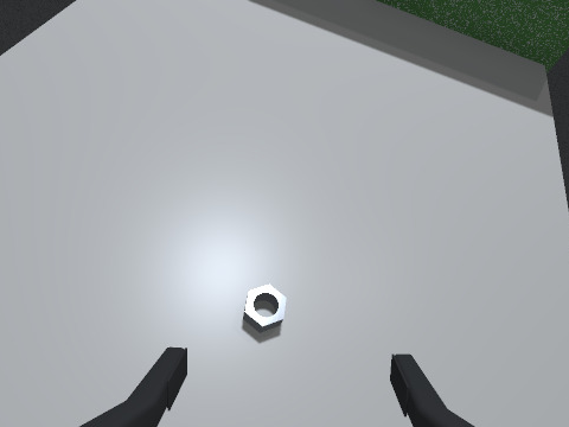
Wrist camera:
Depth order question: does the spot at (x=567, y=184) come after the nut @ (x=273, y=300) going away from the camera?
Yes
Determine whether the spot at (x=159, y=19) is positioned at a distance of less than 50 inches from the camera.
Yes
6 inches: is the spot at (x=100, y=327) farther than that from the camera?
Yes
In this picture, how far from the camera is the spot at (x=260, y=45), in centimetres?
55.6 centimetres
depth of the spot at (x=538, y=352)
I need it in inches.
14.6 inches
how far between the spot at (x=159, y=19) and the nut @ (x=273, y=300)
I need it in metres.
0.419 metres
